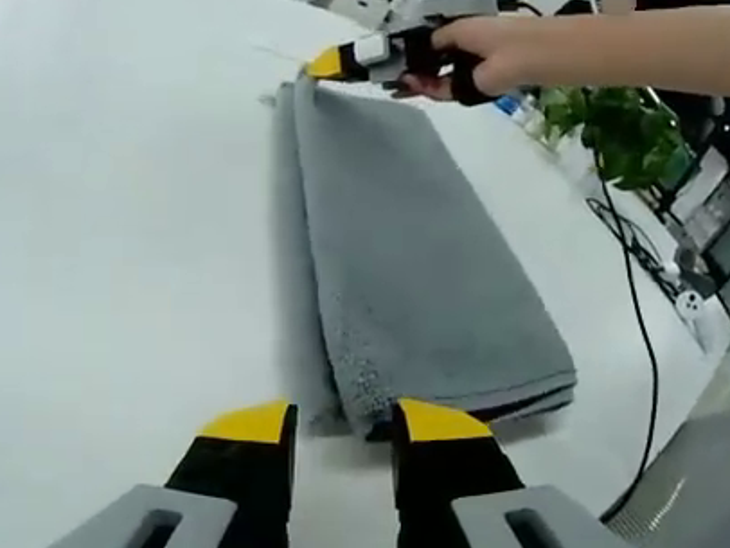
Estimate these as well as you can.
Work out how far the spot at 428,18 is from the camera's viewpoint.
about 25.4 centimetres
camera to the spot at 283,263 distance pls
about 20.3 centimetres
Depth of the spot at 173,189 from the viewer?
about 19.7 centimetres
